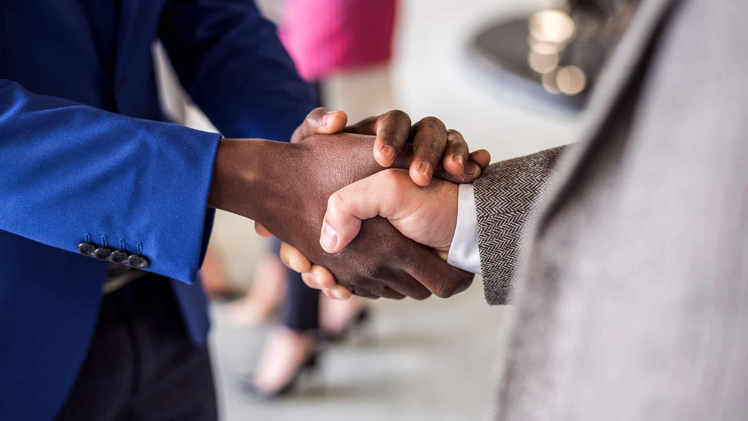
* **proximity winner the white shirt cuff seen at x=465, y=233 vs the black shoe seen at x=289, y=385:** The white shirt cuff.
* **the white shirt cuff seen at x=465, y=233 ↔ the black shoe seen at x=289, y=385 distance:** 2.9 feet.
